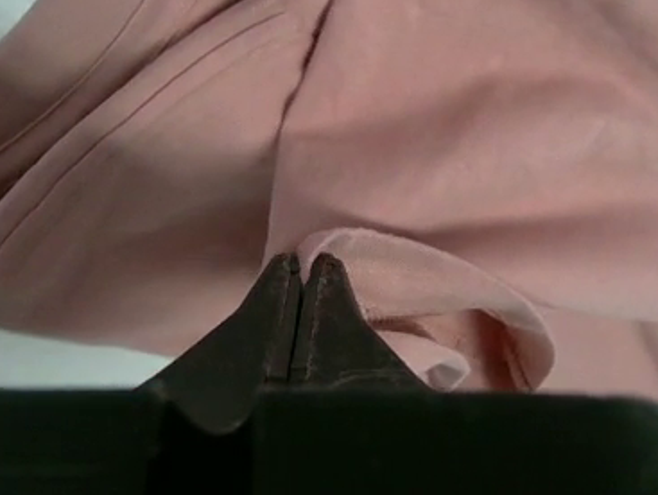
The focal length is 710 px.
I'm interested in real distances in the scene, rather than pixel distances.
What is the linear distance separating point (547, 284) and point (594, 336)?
0.078 m

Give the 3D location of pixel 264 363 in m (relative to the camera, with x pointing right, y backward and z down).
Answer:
(-0.008, -0.089, 0.014)

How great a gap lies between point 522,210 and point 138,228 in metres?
0.118

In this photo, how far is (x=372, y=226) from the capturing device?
0.200 m

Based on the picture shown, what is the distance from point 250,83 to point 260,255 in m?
0.055

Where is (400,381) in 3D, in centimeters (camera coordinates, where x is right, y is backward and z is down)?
(0.8, -8.4, 1.5)

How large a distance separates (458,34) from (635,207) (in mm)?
99

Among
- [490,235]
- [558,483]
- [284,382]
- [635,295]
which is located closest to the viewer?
[558,483]

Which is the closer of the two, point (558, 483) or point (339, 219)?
point (558, 483)

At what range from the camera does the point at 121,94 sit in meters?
0.173

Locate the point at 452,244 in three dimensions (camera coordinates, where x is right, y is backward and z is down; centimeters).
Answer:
(3.8, -21.8, -0.1)

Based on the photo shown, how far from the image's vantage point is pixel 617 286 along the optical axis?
0.824ft

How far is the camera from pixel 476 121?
0.201 metres

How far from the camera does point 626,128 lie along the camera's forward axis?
0.222m

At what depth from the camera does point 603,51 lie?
0.207 m

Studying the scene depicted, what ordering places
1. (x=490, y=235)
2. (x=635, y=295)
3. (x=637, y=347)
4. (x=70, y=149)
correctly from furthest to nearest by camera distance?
1. (x=637, y=347)
2. (x=635, y=295)
3. (x=490, y=235)
4. (x=70, y=149)

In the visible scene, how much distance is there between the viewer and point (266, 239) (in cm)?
20.1

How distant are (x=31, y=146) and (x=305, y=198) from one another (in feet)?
0.238

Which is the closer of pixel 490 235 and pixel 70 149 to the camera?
pixel 70 149

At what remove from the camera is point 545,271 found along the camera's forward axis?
234 millimetres

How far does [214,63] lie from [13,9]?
0.157 ft

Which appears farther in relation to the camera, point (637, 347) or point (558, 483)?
point (637, 347)

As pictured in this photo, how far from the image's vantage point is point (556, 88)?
0.206 m
